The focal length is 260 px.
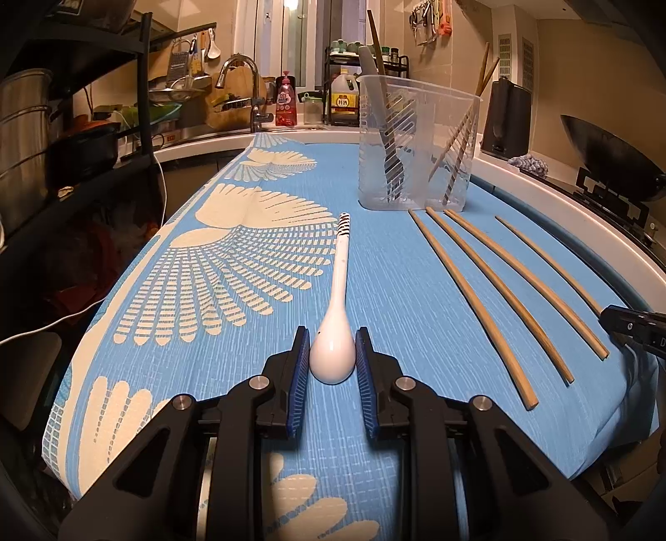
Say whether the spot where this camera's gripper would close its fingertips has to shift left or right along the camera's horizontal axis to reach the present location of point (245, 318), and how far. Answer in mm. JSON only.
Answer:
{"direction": "left", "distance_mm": 51}

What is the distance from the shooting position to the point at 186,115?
0.95 metres

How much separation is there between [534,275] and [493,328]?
102 millimetres

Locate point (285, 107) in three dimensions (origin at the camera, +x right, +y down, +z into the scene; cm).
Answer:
(-22.4, -75.8, 100.6)

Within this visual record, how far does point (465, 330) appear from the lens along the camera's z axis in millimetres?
137

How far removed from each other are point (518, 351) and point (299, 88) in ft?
4.78

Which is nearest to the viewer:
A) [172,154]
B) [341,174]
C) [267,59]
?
[341,174]

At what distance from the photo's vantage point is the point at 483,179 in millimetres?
421

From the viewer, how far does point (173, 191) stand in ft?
2.26

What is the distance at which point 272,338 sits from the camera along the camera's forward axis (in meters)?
0.13

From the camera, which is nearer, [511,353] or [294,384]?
[294,384]

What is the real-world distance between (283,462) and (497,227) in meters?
0.32

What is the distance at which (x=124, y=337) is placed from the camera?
0.11m

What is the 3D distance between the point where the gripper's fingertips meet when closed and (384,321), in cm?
3.4

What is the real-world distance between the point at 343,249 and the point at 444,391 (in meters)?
0.13

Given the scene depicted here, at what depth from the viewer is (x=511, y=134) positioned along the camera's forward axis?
505mm

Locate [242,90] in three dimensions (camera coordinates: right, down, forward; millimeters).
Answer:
(-413, -816, 891)

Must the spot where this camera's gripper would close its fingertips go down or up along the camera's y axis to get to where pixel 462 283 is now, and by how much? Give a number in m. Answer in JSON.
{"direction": "up", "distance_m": 0.025}

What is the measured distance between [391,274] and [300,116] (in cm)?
123.0

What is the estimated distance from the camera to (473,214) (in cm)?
29.7

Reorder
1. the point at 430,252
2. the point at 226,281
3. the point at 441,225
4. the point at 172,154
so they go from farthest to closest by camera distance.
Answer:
1. the point at 172,154
2. the point at 441,225
3. the point at 430,252
4. the point at 226,281

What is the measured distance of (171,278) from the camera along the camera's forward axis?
15.8 centimetres

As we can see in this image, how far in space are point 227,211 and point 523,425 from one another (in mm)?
304

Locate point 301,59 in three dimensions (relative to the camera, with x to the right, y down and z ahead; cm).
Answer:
(-17.1, -113.8, 102.2)

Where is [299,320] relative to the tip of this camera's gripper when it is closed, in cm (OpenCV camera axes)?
(-1.9, -0.6, 1.4)

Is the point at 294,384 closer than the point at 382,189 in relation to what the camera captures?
Yes

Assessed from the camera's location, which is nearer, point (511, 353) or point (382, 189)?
point (511, 353)
